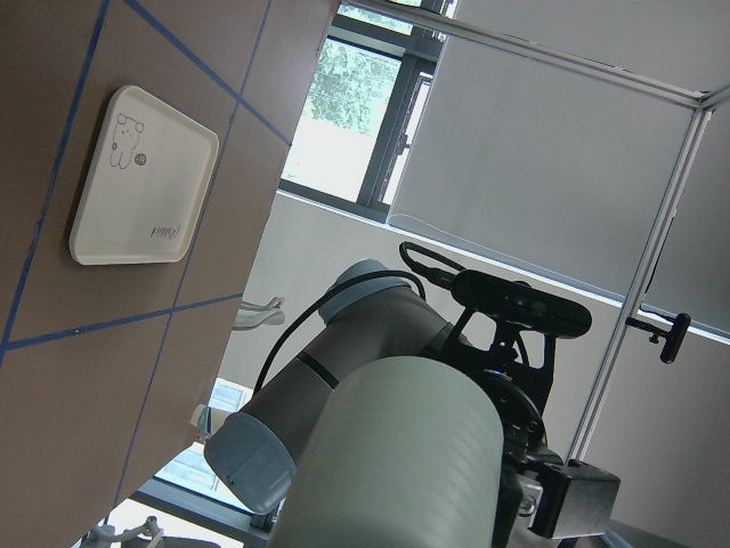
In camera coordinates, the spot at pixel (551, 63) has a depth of 125.8 cm.
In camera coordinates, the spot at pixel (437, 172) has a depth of 250.7 cm.
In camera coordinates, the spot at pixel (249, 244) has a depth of 125.7 cm.
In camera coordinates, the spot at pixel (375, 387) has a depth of 18.6 cm.
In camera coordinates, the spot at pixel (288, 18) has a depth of 101.2 cm.
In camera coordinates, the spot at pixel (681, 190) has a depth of 125.4 cm.
